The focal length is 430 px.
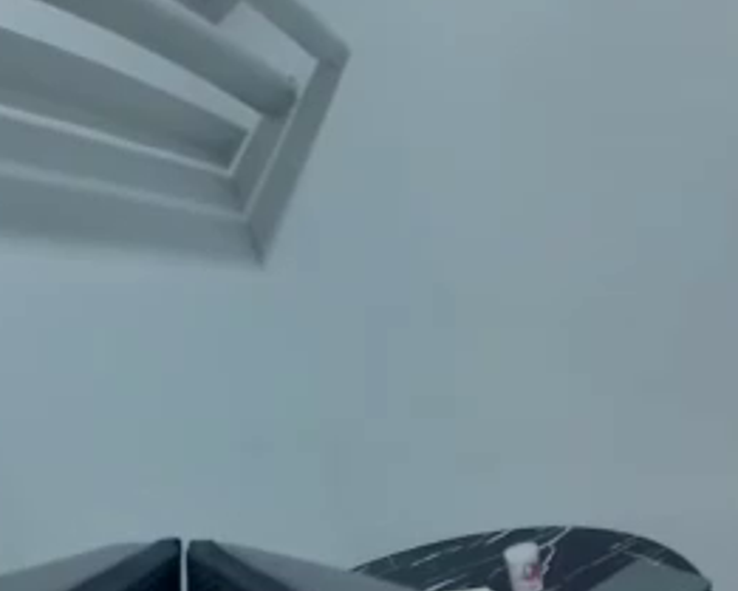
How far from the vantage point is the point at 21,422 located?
1.613 ft

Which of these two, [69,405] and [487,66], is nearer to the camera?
[69,405]

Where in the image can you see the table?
[583,558]

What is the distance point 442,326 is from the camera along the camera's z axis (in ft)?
3.528

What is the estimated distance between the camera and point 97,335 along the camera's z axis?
690 millimetres

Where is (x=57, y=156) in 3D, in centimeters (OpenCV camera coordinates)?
(-66.3, -33.6, 75.7)

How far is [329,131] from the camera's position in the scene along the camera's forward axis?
121.1cm

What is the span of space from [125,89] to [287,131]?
0.500 meters

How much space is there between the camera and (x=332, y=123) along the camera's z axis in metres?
1.209

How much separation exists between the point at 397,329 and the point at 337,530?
58.5cm

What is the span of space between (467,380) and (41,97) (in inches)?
48.51

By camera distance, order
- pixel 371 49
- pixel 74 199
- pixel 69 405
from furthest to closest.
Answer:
pixel 371 49
pixel 74 199
pixel 69 405

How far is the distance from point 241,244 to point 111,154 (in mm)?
472

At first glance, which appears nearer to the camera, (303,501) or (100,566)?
(100,566)

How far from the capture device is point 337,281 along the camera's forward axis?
1190 mm

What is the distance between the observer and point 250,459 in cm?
93.4

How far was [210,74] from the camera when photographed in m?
1.005

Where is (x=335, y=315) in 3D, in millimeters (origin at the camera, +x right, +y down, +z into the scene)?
(-90, 54, 1190)
